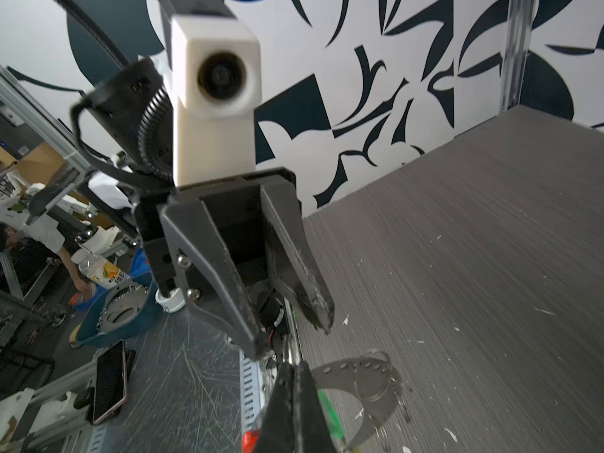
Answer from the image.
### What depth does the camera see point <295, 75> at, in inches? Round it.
Around 23 inches.

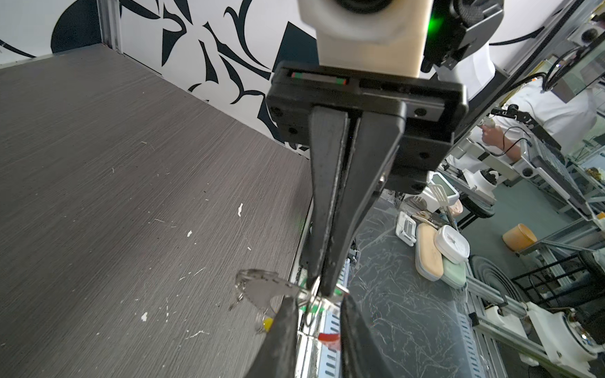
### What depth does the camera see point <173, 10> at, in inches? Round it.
Around 25 inches.

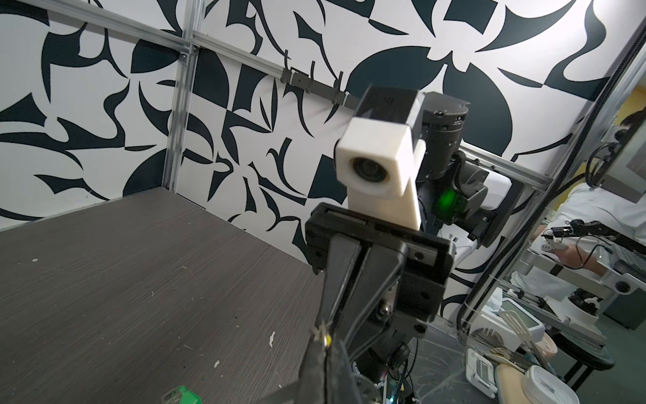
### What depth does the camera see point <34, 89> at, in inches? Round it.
Around 21 inches.

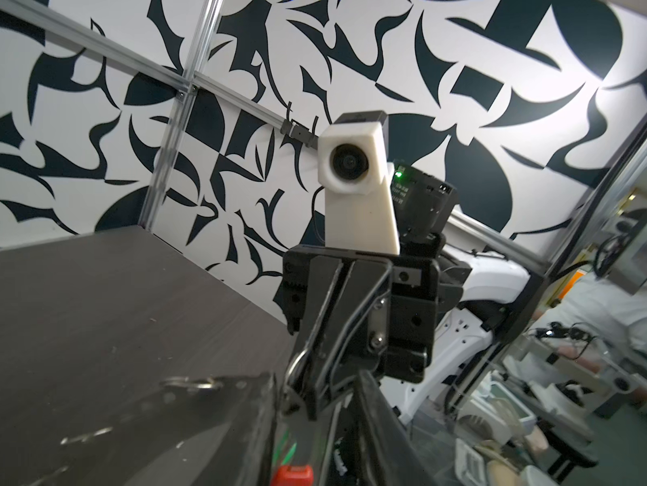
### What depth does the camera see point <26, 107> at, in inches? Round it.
Around 18 inches.

